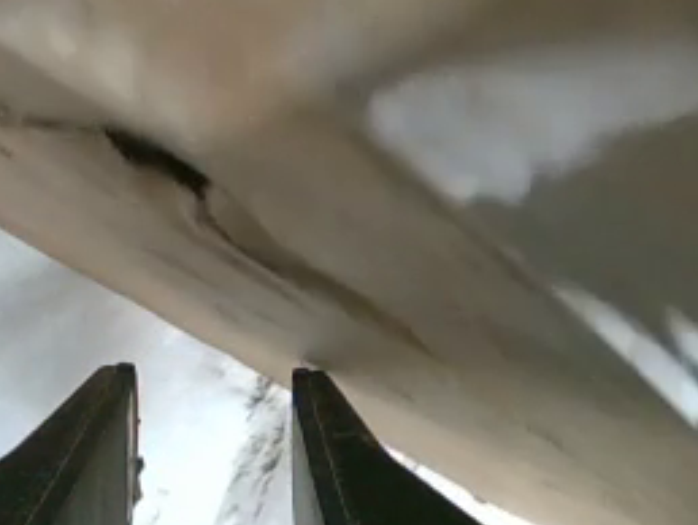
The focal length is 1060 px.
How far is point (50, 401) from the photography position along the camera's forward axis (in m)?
0.21

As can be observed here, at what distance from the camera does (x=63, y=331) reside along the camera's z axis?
212mm

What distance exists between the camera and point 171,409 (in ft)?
0.77

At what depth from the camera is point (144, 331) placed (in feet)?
0.74

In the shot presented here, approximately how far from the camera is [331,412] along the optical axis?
124mm
